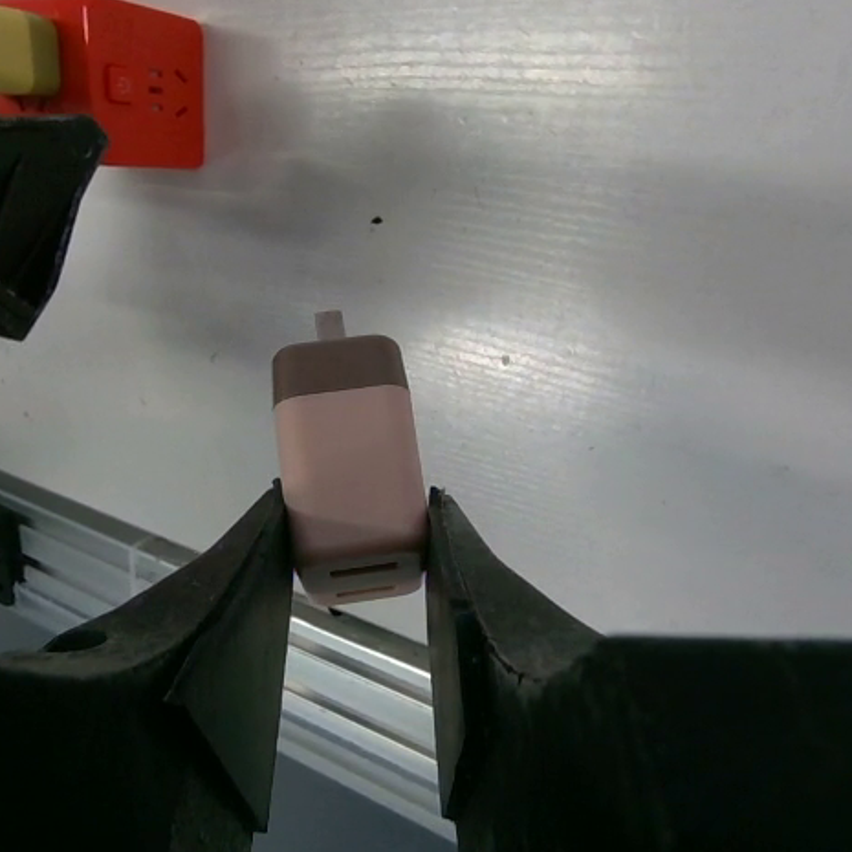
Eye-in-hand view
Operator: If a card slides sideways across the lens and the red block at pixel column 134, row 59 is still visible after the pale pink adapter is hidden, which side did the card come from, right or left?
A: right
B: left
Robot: A
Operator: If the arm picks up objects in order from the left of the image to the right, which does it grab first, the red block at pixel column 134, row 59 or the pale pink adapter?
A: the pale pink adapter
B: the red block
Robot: B
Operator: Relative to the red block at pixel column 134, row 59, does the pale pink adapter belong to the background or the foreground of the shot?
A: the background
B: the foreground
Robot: B
